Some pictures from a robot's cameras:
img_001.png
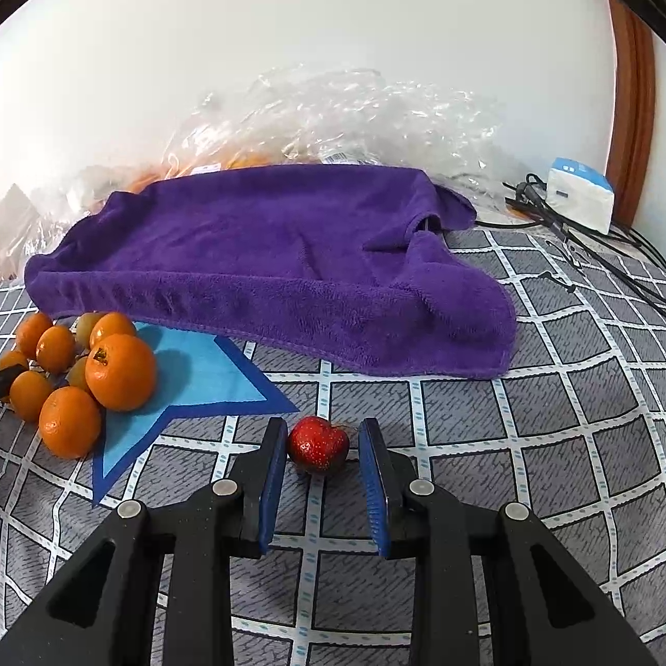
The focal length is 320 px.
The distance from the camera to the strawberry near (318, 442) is 11 cm.
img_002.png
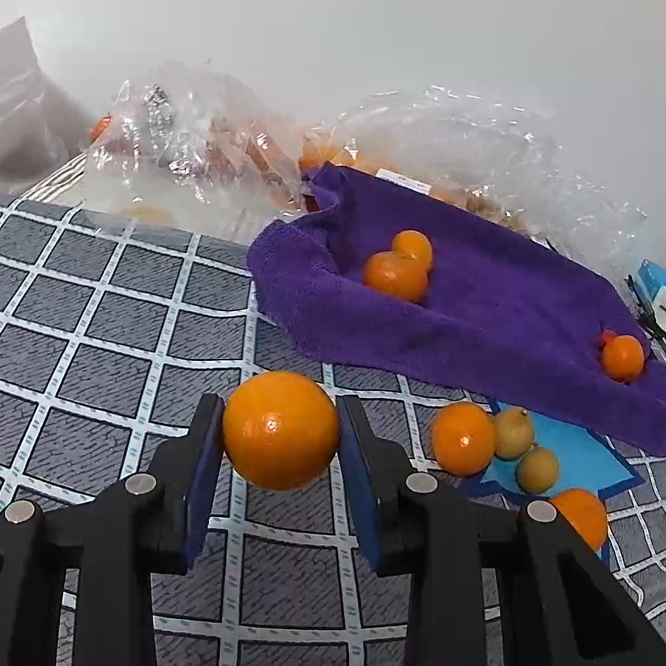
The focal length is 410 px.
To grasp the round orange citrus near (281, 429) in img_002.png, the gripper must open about 3 cm.
